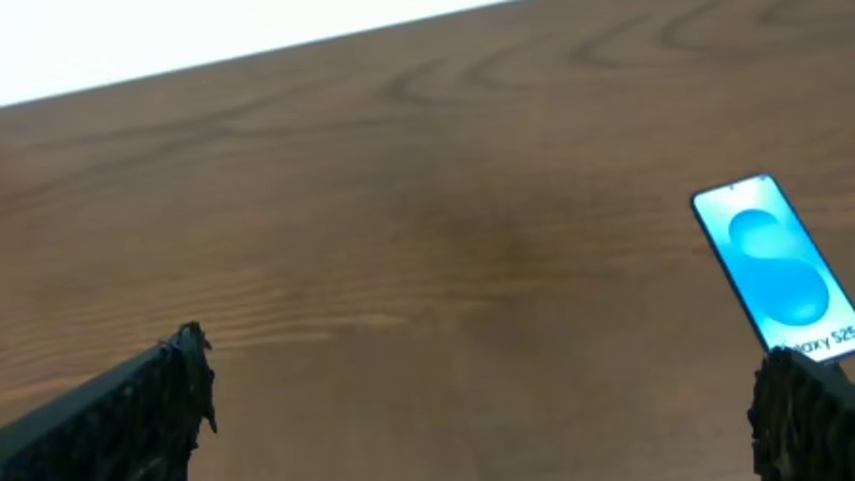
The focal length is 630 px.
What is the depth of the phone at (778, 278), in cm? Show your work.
True size ≈ 15.6 cm
Edges: (721, 186), (830, 360)
Size in pixels = √((830 − 721)² + (360 − 186)²) = 205 px
Distance = focal length × true size / size in pixels = 630 × 15.6 / 205 = 47.9 cm
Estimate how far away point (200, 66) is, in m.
0.706
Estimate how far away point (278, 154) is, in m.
0.623
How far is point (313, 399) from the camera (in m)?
0.483
